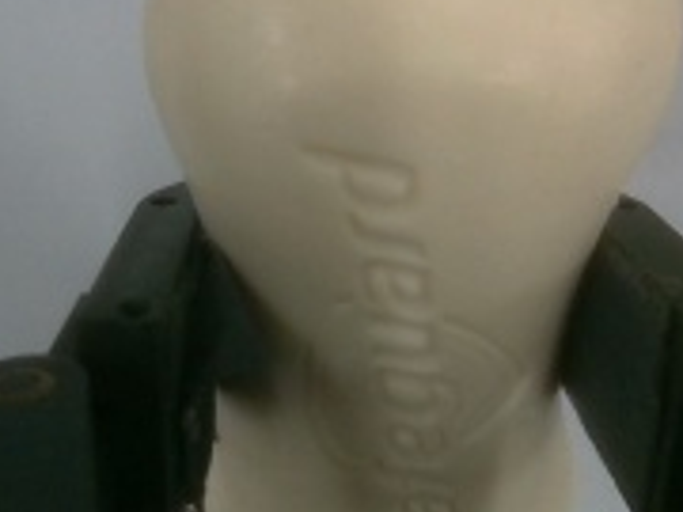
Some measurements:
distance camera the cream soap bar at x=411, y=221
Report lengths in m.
0.078
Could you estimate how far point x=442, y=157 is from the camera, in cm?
7.5
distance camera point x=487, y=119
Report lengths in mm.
74
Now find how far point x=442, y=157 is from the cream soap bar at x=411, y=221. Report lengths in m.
0.007
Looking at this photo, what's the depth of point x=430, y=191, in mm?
76
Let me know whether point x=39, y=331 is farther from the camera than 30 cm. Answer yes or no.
No
